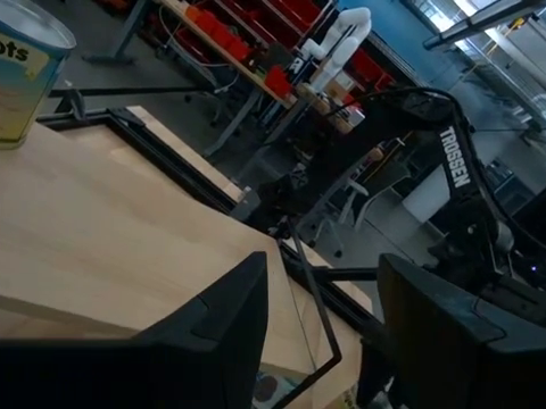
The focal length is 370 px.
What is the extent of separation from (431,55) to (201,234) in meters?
4.872

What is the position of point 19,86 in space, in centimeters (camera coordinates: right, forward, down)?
(-18.3, 27.7, -8.5)

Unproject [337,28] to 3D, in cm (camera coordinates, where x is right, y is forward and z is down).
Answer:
(44.9, 253.6, -122.1)

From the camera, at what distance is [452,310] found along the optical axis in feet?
0.220

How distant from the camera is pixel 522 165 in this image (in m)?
4.402

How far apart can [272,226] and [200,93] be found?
12.167 ft

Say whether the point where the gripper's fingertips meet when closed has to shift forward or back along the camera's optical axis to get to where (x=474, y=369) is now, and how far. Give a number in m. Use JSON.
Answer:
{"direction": "back", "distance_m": 0.050}

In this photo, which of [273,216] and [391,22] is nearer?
[273,216]

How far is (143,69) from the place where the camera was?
3888 millimetres

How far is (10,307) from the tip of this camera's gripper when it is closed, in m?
0.212

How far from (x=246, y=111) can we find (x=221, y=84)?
23.20 inches

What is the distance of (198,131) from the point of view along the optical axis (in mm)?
3544

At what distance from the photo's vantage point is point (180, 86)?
4080mm

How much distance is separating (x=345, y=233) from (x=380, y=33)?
2.563m

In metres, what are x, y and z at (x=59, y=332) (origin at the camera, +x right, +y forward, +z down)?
(-0.213, 0.378, 0.128)

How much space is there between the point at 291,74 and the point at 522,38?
2.513 m

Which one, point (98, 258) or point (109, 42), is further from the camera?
point (109, 42)

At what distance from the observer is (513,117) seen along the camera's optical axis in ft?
14.304

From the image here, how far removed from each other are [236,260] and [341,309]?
44.6 centimetres

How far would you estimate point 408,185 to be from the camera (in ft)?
15.699

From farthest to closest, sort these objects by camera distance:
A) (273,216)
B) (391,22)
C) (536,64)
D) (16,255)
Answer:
(391,22), (536,64), (273,216), (16,255)

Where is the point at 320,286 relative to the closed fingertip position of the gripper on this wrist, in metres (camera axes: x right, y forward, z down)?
(0.084, 0.667, 0.155)

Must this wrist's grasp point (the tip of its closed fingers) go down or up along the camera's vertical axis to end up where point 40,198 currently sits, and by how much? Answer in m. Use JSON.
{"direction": "up", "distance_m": 0.025}

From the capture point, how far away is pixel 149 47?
432.6 cm

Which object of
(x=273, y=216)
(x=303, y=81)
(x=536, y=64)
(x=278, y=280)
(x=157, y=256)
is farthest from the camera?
(x=536, y=64)

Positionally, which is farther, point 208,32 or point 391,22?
point 391,22

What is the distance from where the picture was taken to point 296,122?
3.258m
